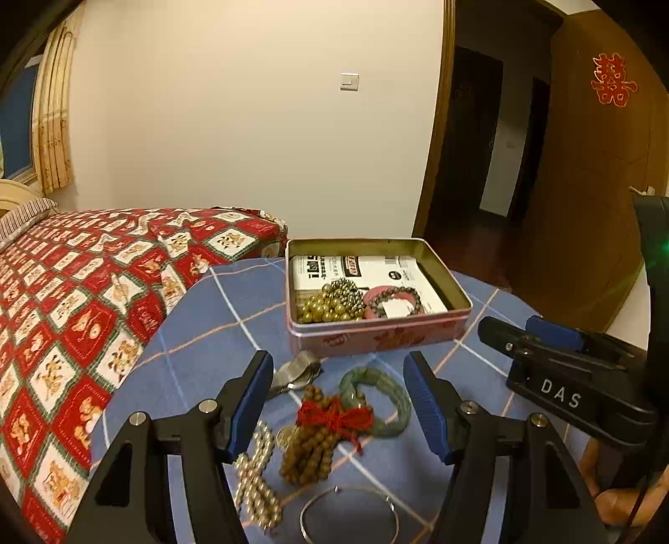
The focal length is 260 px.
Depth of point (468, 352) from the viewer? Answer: The distance from the camera to point (468, 352) is 26.3 centimetres.
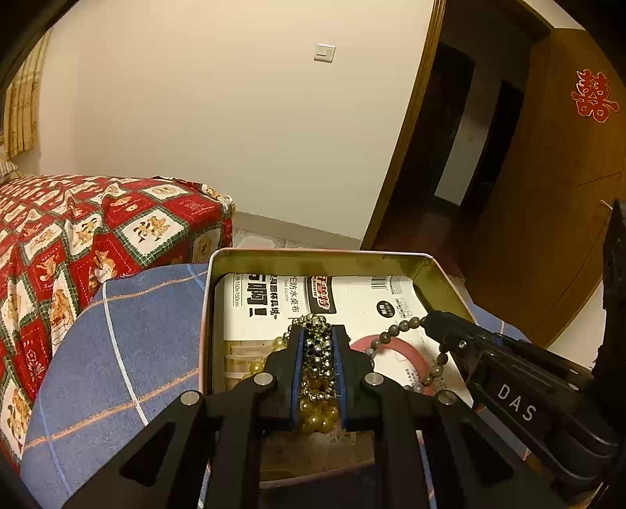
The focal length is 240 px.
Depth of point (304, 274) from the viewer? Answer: The distance from the camera to point (304, 274) is 20.6 centimetres.
